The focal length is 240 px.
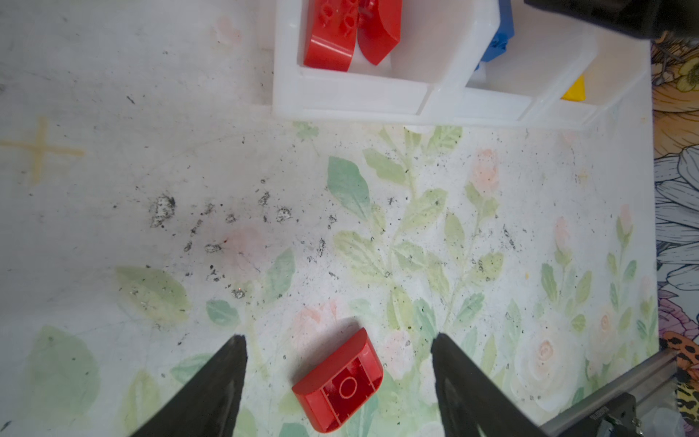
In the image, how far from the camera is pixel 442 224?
8.89 inches

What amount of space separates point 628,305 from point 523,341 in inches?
10.39

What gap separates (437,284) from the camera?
0.22 metres

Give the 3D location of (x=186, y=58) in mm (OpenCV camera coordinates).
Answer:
(-92, -86, 146)

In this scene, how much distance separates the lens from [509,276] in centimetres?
26.4

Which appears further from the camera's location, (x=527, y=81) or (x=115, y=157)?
(x=527, y=81)

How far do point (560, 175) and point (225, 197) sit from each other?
0.39 metres

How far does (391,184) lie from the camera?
20.3 cm

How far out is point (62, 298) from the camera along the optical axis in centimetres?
12.2

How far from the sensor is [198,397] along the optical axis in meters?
0.07

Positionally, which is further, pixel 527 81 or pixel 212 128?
pixel 527 81

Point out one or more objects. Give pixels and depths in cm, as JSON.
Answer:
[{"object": "white containers", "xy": [359, 99], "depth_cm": 15.0}]

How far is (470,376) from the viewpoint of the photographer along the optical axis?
0.236ft

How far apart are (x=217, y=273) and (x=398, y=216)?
139 millimetres

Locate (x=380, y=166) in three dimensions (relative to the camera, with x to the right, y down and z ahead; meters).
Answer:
(0.032, -0.035, 0.200)

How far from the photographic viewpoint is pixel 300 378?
0.17 m

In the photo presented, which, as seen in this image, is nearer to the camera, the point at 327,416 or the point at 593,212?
the point at 327,416

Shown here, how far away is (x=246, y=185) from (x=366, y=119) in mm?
88
